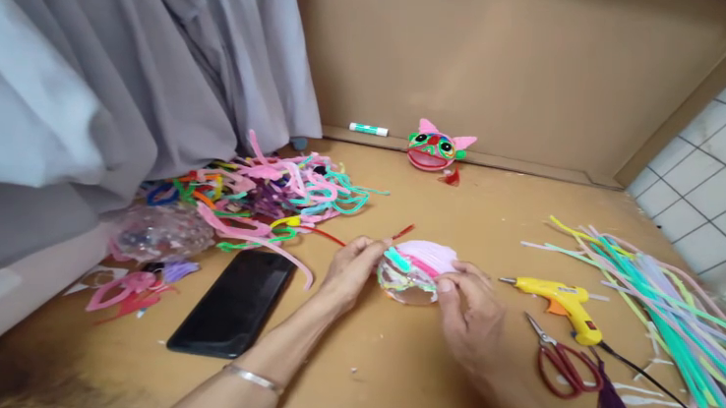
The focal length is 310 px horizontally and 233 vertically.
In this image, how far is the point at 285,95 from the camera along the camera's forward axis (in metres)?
0.600

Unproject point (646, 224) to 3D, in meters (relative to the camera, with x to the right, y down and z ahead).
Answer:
(0.608, 0.056, 0.595)

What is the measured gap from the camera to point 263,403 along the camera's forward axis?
0.829ft

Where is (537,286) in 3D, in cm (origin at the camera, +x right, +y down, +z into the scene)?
(24.7, 15.5, 40.1)

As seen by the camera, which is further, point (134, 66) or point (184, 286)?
point (184, 286)

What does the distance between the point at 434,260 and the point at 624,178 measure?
729 mm

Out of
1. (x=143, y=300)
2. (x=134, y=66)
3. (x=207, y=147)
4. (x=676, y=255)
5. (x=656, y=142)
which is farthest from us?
(x=656, y=142)

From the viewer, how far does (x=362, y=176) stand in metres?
0.668

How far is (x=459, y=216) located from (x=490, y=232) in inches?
2.68

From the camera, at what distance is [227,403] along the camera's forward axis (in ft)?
0.777

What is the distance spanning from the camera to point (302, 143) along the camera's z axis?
2.472ft

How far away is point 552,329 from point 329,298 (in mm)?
294

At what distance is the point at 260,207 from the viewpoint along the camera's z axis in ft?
1.568

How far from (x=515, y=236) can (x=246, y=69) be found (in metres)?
0.535

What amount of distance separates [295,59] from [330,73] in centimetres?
22.6

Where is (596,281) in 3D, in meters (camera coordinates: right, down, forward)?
(0.375, 0.164, 0.445)

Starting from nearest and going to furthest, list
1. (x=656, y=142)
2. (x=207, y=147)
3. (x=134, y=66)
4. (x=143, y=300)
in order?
1. (x=134, y=66)
2. (x=143, y=300)
3. (x=207, y=147)
4. (x=656, y=142)

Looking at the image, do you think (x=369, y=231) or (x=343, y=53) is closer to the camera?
(x=369, y=231)

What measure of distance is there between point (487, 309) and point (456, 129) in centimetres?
64.0

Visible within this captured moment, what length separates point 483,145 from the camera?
0.776 m

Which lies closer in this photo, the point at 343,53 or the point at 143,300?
the point at 143,300

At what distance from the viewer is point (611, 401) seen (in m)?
0.289

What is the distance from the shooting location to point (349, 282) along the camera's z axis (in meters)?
0.318
